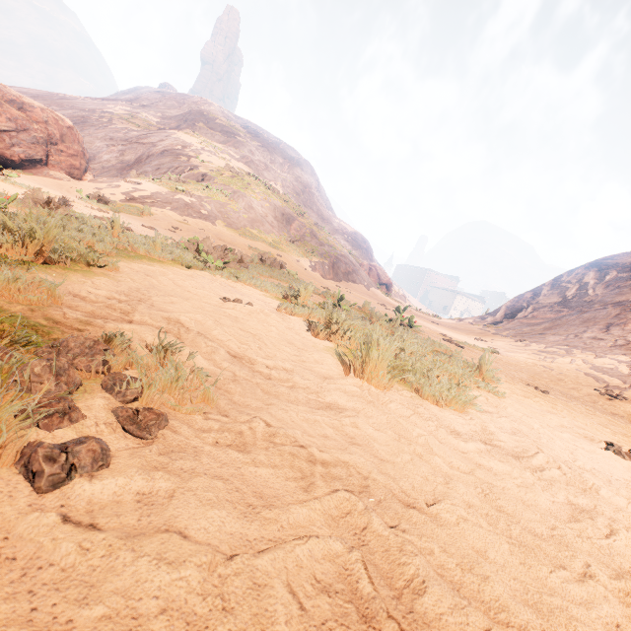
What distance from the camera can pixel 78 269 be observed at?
2785 millimetres

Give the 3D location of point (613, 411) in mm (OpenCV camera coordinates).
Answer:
(6377, 2055, 6746)

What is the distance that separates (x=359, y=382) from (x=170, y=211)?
55.2ft

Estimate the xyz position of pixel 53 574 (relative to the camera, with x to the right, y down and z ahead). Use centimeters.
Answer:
(-51, 51, 62)

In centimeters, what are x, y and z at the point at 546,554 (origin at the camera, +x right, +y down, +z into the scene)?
(90, 93, 123)

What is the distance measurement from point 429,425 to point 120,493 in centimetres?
182

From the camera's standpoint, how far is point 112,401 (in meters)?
1.14

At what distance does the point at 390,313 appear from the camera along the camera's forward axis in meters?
13.8

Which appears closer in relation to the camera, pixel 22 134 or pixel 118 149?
pixel 22 134

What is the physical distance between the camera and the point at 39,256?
8.20 ft

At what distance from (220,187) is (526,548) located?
24.7 meters

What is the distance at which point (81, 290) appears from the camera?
224 cm

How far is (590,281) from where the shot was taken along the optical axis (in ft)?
84.3

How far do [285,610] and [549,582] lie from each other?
98 centimetres

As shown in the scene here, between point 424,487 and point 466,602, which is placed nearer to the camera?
point 466,602

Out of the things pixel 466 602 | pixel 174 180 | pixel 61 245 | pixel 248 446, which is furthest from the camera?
pixel 174 180

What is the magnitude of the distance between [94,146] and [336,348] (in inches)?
1605

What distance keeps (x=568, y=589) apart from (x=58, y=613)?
146 cm

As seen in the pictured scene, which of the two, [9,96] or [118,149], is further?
[118,149]

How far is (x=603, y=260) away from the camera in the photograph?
28.3 metres

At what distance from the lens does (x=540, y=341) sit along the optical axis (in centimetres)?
1575

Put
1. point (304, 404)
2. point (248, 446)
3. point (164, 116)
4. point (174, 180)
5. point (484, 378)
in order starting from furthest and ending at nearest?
point (164, 116), point (174, 180), point (484, 378), point (304, 404), point (248, 446)

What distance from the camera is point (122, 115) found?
44188mm
